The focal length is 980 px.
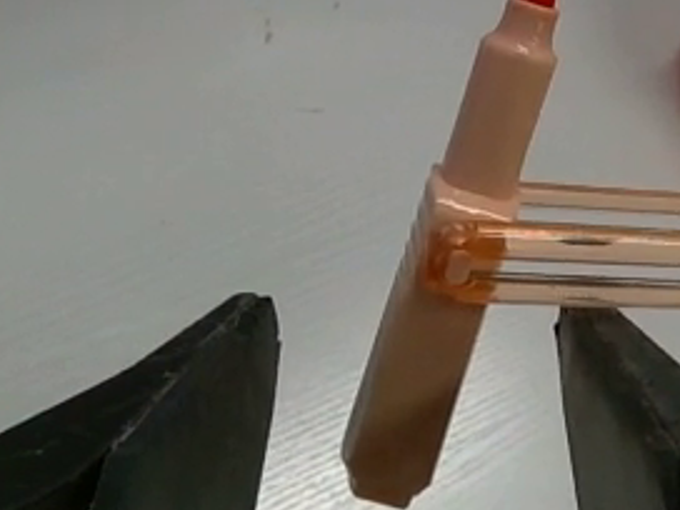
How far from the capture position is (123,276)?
1.285ft

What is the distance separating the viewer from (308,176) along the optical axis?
434mm

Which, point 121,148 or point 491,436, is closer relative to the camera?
point 491,436

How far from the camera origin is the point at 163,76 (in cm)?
45.2

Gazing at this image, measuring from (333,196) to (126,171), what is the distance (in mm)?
87

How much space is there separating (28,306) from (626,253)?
0.298m

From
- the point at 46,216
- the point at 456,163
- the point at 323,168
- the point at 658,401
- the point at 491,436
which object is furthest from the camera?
the point at 323,168

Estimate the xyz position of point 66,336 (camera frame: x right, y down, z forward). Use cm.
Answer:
(-9.9, 2.9, 37.4)

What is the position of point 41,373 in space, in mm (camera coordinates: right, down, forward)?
(-105, 42, 364)

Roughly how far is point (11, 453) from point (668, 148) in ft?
1.448

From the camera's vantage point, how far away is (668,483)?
7.5 centimetres

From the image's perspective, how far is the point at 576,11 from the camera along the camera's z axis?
1.736ft

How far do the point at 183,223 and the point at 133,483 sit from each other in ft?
1.071

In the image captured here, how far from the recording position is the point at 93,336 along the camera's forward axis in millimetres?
375

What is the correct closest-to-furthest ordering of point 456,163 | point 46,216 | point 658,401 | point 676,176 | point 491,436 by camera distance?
point 658,401
point 456,163
point 491,436
point 46,216
point 676,176

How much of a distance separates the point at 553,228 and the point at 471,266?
0.012 meters

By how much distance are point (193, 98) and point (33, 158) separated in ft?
0.245

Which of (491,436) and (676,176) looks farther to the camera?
(676,176)

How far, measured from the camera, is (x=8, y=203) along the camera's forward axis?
40.2 centimetres

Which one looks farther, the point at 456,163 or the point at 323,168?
the point at 323,168

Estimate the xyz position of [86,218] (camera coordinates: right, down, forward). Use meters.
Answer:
(-0.100, -0.015, 0.403)

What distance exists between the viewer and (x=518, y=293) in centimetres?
12.7

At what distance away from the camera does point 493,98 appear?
123mm
